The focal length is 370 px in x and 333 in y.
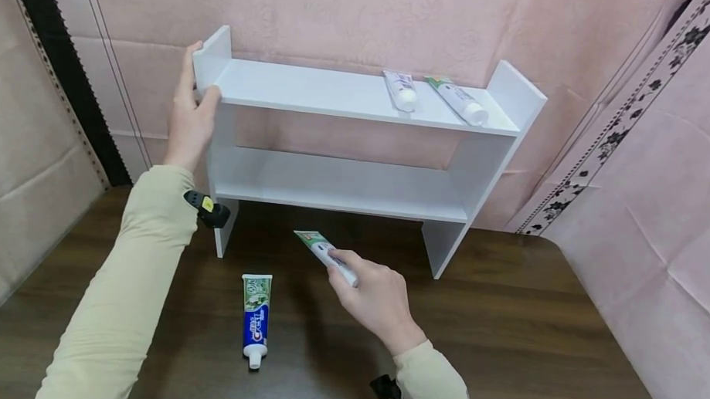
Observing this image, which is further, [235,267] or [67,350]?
[235,267]

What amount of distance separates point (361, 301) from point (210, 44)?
38.4 cm

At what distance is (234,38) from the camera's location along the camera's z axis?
553 mm

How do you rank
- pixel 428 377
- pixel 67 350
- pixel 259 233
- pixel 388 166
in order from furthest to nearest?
1. pixel 259 233
2. pixel 388 166
3. pixel 428 377
4. pixel 67 350

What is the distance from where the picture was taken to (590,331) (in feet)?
2.227

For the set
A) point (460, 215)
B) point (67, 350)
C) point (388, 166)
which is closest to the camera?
point (67, 350)

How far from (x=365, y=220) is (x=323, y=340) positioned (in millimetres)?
346

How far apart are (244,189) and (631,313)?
678 mm

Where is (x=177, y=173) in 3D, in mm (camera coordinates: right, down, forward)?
(-189, -31, 375)

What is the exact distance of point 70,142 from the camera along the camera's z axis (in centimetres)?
65.0

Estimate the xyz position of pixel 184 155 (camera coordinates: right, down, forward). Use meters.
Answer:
(-0.188, -0.054, 0.390)

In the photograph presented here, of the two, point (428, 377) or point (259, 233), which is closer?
point (428, 377)

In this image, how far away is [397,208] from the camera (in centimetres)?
59.4

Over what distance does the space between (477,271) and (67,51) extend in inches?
33.15

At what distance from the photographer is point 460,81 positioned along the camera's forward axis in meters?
0.603

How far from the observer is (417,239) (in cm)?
79.6

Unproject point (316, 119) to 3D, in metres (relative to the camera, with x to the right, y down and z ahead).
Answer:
(-0.070, -0.160, 0.660)

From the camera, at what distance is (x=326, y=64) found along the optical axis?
598mm

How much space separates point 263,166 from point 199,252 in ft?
0.748

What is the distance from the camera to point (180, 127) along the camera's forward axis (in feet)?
1.295

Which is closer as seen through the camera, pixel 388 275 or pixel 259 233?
pixel 388 275

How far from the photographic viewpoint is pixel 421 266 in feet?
2.402

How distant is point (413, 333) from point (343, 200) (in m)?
0.249
